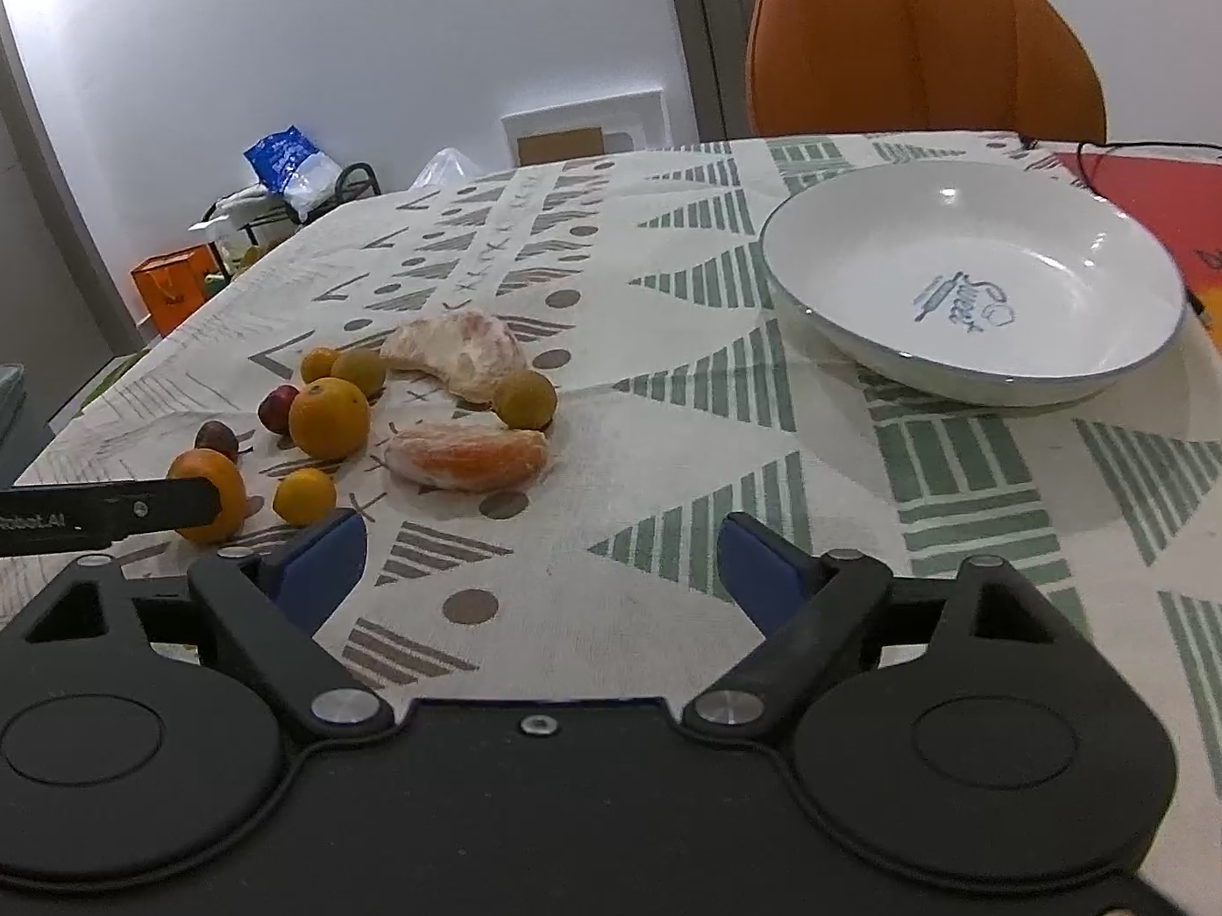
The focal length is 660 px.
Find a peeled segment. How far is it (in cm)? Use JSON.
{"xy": [468, 455], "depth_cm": 24.7}
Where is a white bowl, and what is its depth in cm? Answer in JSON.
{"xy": [967, 274], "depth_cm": 27.7}
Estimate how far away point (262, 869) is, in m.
0.03
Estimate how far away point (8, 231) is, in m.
1.96
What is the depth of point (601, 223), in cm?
43.0
